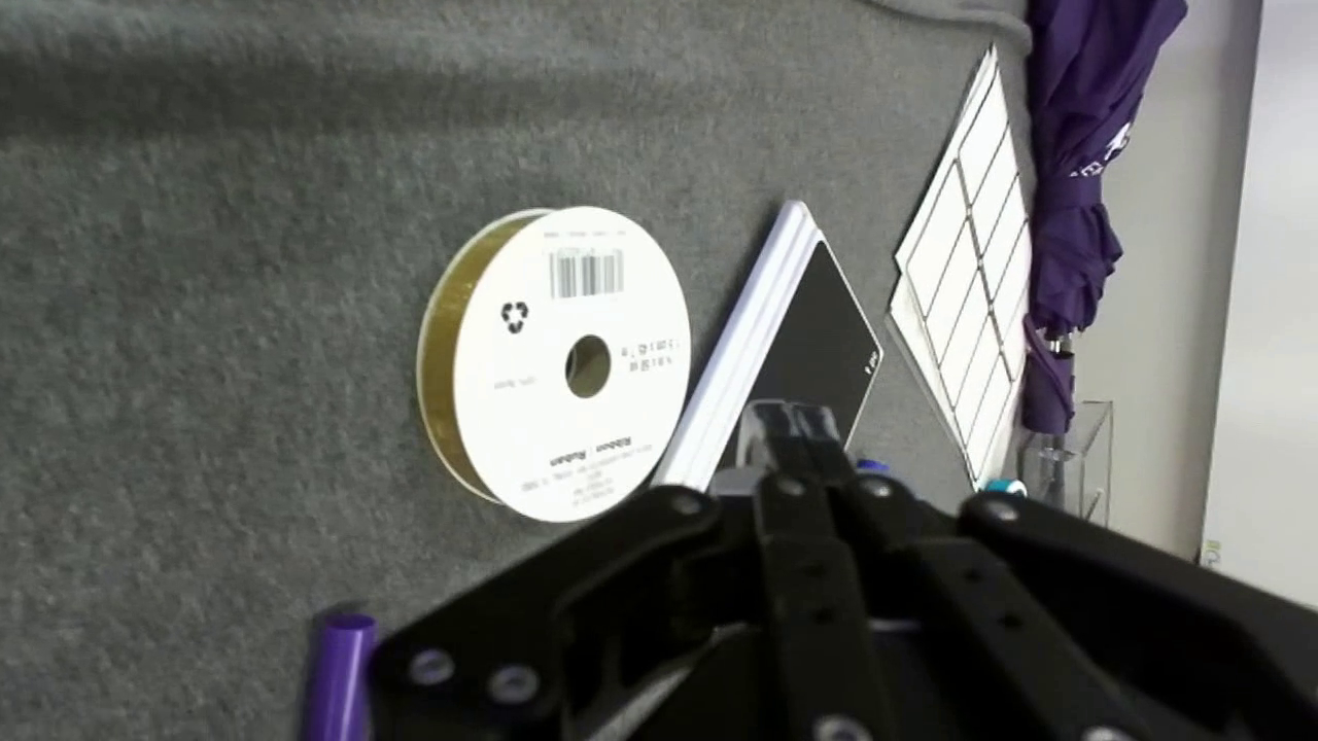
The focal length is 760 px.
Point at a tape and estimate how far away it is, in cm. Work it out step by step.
Location: (550, 366)
Edge pixels: (553, 209), (553, 522)
Size in the image = 522 - 209 = 313 px
Actual size ≈ 9.7 cm
Distance from the camera = focal length × actual size / size in the image = 760 × 9.7 / 313 = 23.6 cm
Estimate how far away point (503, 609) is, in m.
0.095
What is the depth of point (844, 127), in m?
0.394
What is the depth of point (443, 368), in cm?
21.0
